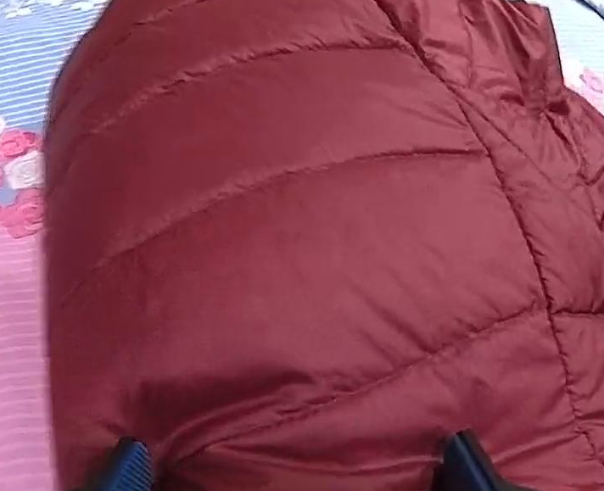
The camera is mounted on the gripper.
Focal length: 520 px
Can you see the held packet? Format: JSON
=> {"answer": false}
Point to the folded maroon quilted puffer jacket, then give the depth in cm. Format: JSON
=> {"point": [313, 278], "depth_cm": 11}
